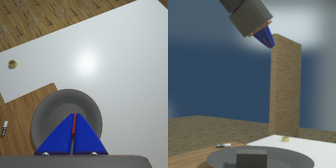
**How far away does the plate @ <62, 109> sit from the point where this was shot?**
About 392 millimeters.

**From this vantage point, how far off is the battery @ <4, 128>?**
About 346 millimeters.

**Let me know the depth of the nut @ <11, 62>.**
About 426 millimeters.

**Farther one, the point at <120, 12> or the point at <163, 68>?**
The point at <120, 12>.

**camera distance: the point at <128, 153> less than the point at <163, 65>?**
Yep.

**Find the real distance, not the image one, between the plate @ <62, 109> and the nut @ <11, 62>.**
About 281 millimeters.

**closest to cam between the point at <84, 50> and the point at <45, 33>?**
The point at <84, 50>.

